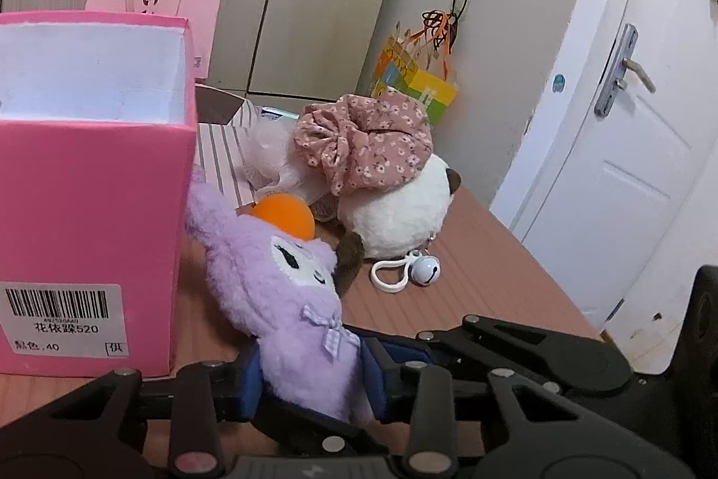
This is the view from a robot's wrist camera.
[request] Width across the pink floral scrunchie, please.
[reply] 9.1 cm
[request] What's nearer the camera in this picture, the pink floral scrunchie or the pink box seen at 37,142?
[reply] The pink box
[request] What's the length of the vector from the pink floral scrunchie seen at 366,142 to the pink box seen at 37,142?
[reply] 19.5 cm
